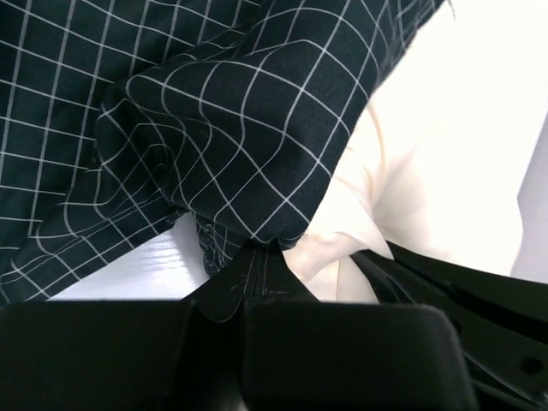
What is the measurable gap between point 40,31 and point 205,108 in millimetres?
90

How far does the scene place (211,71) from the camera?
132 millimetres

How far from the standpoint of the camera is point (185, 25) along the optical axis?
0.583 ft

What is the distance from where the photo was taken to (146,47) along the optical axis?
17.4 cm

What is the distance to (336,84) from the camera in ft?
0.434

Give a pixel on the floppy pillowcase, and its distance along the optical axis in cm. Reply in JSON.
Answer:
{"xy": [215, 128], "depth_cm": 14.0}

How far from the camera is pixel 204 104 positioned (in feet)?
0.442

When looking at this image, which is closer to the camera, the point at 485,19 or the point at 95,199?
the point at 95,199

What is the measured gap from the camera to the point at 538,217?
0.697 metres

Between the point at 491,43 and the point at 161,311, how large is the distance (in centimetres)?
51.9

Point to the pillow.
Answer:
(402, 171)

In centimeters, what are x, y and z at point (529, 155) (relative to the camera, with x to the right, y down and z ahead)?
(47.9, -9.7, 61.9)

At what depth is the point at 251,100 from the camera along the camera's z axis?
0.418ft

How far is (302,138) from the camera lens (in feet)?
0.421

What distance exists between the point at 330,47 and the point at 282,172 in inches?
2.05

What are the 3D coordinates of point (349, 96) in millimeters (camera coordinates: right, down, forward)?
(31, -46, 137)

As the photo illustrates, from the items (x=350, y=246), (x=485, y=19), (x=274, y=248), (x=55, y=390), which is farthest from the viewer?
(x=485, y=19)

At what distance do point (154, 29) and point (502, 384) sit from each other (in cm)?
22.5

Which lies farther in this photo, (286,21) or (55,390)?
(286,21)
